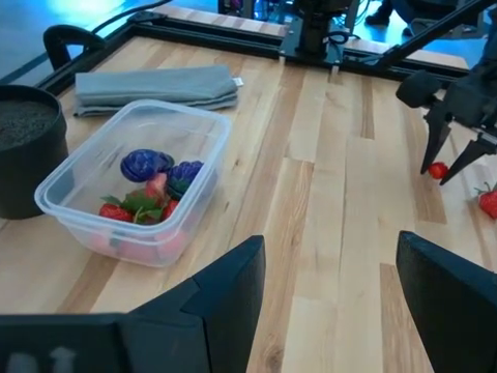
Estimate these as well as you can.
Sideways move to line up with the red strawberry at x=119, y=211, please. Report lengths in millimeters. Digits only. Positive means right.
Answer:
-191
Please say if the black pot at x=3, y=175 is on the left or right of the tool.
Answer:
left
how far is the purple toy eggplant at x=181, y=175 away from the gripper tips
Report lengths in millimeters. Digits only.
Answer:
283
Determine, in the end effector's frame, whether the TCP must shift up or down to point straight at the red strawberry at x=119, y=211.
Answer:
down
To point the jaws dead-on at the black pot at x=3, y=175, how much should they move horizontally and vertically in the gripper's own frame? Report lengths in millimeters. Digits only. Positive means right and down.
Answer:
-276, 34
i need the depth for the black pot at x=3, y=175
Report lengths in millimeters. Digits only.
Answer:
298
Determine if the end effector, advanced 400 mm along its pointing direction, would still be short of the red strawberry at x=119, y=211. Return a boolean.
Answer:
False
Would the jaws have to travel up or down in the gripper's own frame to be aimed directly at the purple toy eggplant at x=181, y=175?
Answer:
down
